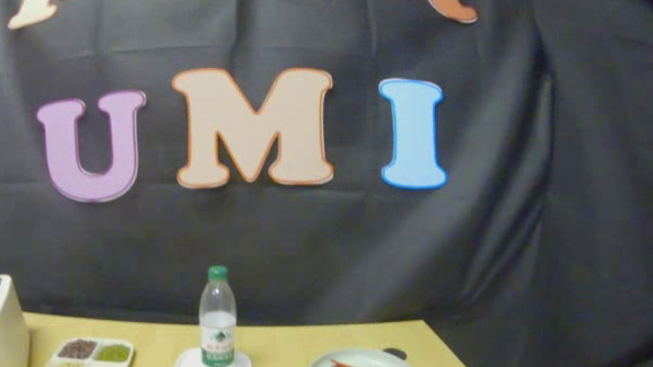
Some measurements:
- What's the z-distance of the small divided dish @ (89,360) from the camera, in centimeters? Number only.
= 46.4
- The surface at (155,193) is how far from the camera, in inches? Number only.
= 29.2
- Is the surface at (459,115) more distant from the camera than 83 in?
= no
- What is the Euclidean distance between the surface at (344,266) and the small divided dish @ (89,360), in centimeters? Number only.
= 60.2
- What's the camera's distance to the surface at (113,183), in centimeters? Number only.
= 72.3
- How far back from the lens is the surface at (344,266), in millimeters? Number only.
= 820
